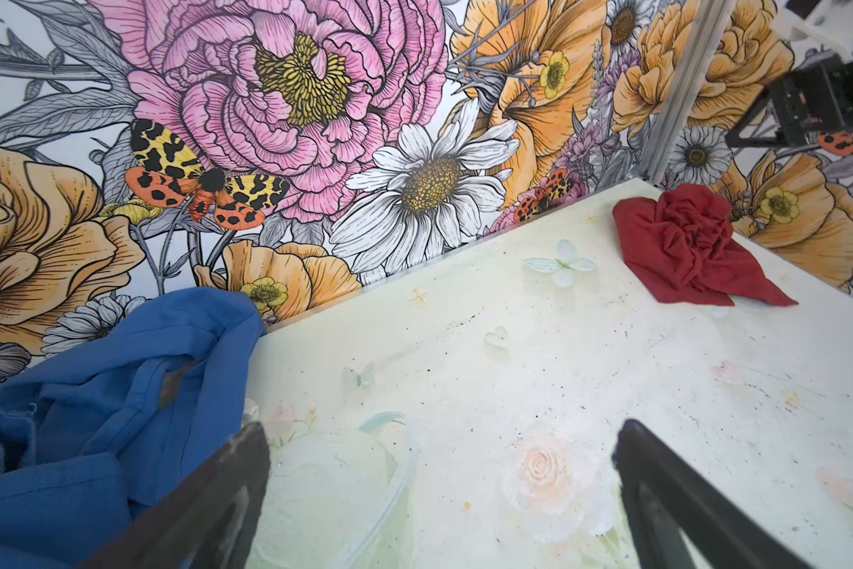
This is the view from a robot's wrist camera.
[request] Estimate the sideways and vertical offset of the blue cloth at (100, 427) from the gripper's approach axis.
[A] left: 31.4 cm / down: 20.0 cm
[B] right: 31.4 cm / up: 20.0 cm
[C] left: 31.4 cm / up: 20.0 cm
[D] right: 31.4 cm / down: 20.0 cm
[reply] A
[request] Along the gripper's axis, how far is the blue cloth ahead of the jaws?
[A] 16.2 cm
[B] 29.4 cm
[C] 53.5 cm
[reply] A
